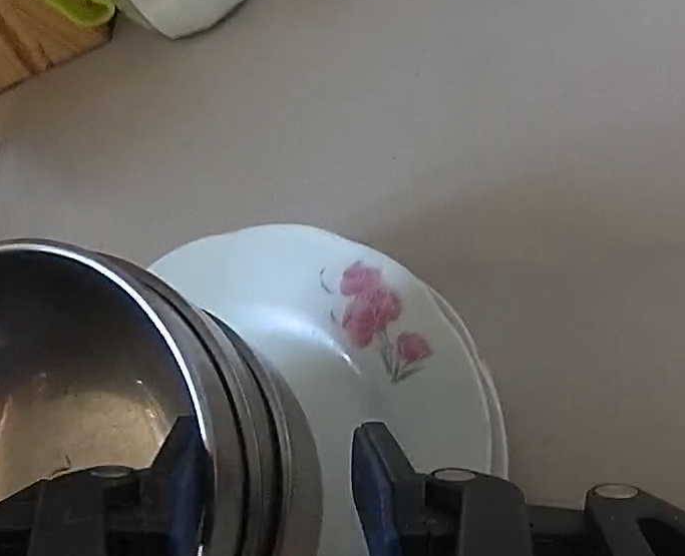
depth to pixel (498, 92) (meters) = 0.292
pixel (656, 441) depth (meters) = 0.209
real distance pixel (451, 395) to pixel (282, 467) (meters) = 0.075
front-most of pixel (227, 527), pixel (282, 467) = pixel (227, 527)
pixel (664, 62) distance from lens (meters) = 0.266
